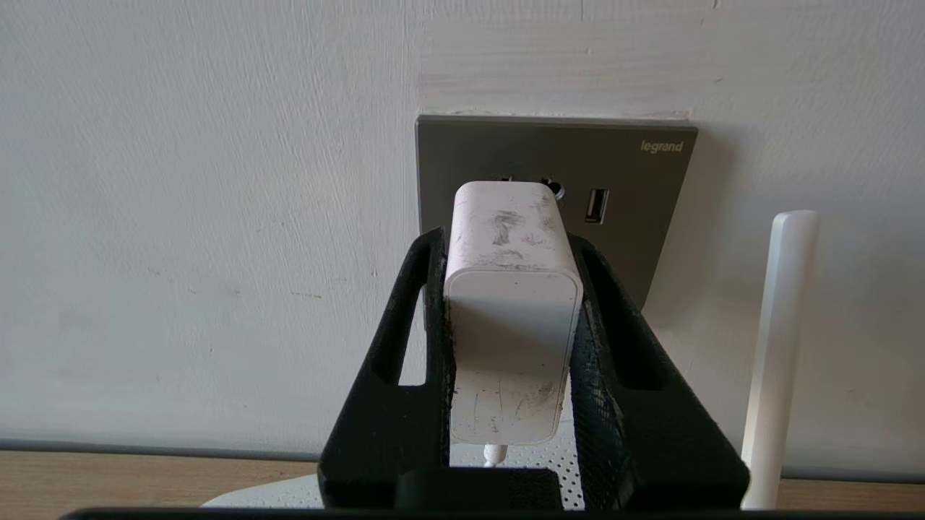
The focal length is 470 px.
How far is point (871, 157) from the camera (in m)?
0.155
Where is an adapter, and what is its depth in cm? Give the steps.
Location: (513, 304)
Edges: (448, 314), (578, 314)
Span in pixels = 578 - 448 = 130 px
Actual span ≈ 2.7 cm
Depth = focal length · actual span / span in pixels = 470 · 2.7 / 130 = 9.8 cm
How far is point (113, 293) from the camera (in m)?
0.206
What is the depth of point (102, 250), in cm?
19.3
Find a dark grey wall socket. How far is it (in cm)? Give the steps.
Location: (636, 187)
Edges: (416, 138), (672, 218)
Span in pixels = √((672 - 416)² + (218 - 138)²) = 268 px
Actual span ≈ 9.1 cm
Depth = focal length · actual span / span in pixels = 470 · 9.1 / 268 = 16.0 cm
